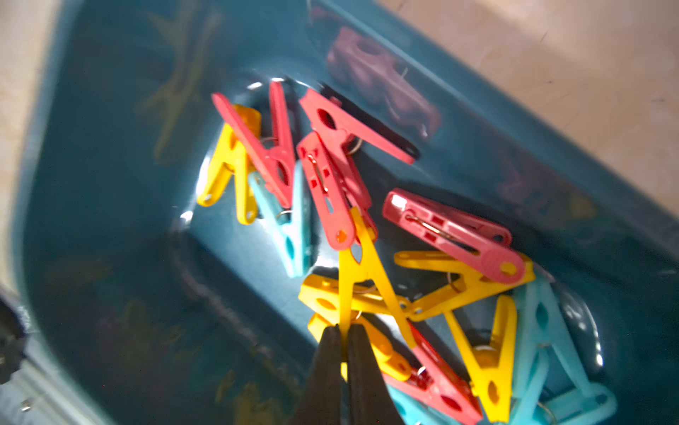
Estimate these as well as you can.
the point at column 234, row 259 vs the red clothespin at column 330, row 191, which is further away The point at column 234, row 259.
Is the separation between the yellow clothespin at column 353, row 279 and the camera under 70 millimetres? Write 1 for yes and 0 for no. 0
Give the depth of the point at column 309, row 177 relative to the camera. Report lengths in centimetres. Approx. 11.0 centimetres.
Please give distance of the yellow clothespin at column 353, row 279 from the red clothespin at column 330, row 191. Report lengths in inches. Approx. 1.4 inches.
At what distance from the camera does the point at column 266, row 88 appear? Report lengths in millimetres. Approx. 120 millimetres.
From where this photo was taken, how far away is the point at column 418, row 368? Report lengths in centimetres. Approx. 12.7 centimetres.
